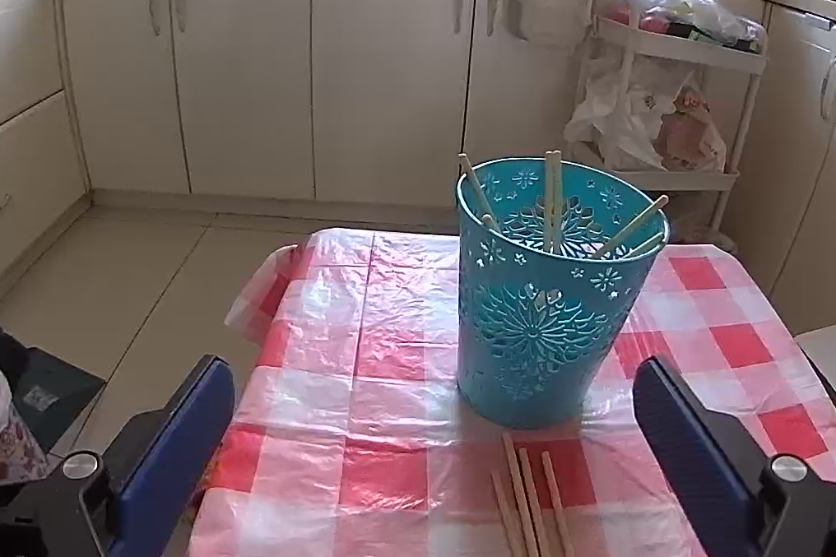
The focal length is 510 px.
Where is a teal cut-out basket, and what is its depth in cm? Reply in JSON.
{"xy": [541, 317], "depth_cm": 27.4}
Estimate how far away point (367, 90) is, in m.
1.161
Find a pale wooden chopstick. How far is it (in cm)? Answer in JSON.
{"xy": [555, 498], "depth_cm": 28.1}
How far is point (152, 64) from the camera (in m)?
1.115
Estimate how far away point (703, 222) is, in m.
1.102
